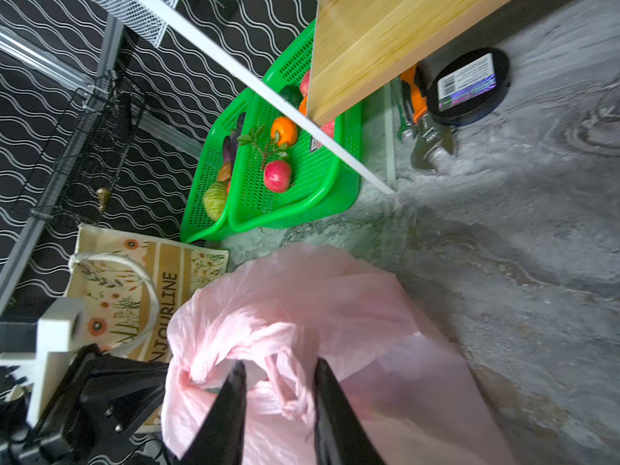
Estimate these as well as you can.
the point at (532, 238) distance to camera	25.4 centimeters
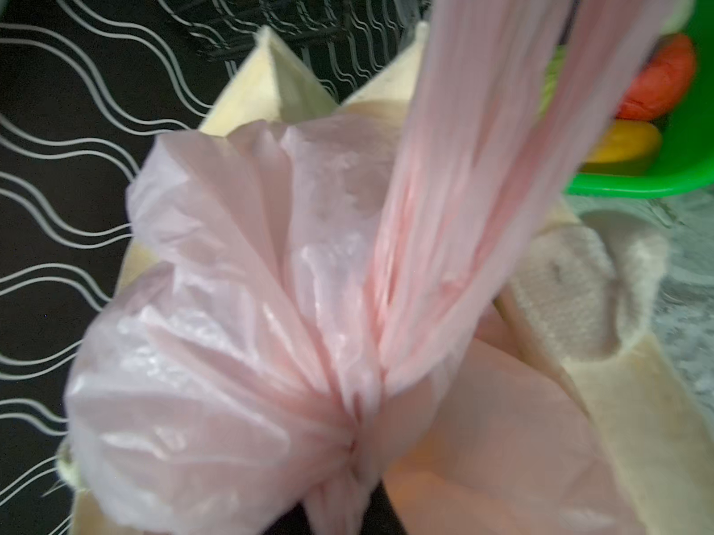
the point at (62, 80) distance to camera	16.0 centimeters
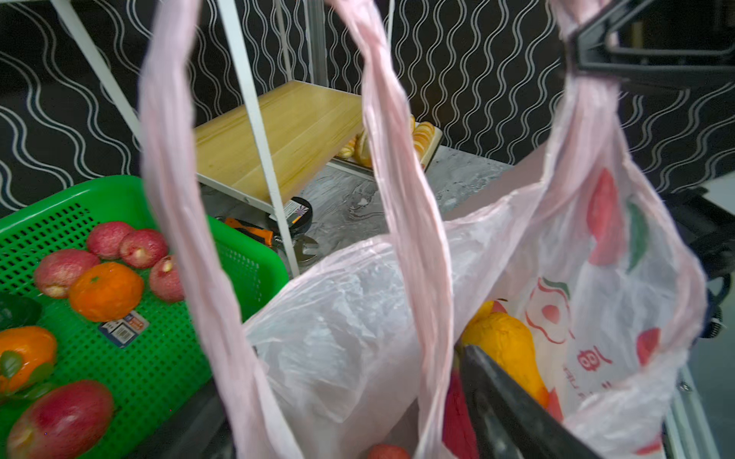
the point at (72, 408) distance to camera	22.8 centimeters
